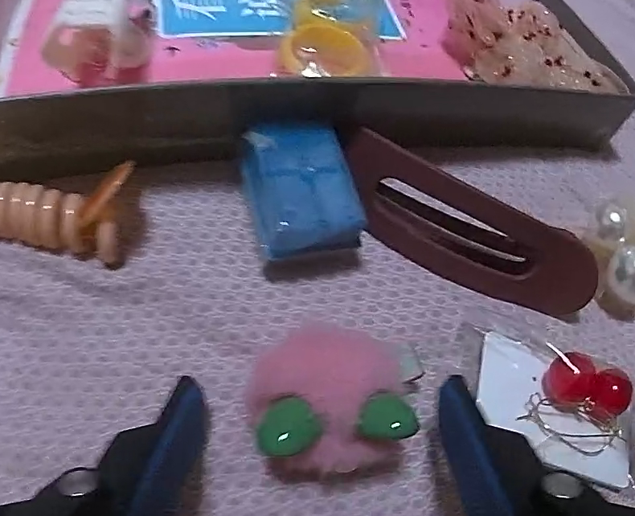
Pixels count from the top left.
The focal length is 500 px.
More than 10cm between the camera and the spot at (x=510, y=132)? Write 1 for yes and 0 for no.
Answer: 1
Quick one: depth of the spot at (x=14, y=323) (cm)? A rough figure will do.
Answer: 13
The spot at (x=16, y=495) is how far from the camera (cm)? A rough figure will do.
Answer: 10
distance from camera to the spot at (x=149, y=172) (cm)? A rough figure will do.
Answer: 16
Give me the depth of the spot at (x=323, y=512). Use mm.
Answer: 117
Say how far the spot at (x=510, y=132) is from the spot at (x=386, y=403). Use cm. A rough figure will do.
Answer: 14
